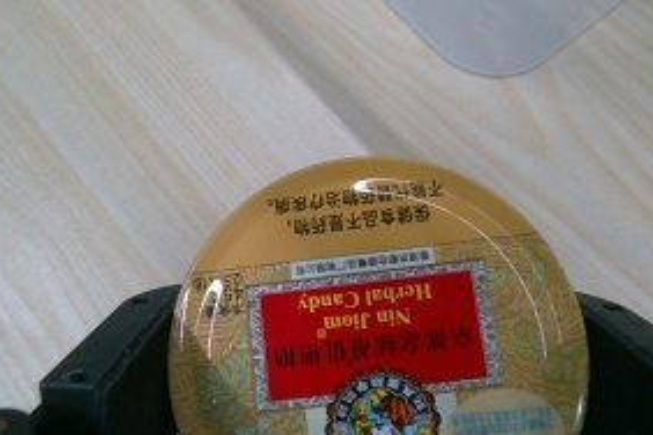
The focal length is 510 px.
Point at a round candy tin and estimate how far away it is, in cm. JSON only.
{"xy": [380, 341], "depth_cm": 7.7}
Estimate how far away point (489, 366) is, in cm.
7.6
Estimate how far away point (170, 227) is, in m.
0.172
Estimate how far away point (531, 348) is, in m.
0.077
